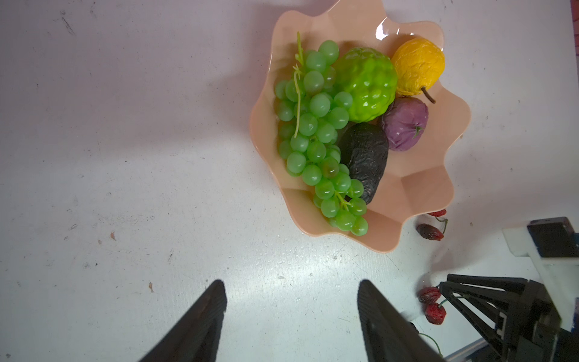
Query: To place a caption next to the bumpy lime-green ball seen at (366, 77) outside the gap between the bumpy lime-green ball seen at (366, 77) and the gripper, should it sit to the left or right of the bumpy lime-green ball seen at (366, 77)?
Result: right
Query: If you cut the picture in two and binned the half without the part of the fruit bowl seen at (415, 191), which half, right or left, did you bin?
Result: left
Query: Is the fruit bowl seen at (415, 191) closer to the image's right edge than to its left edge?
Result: yes
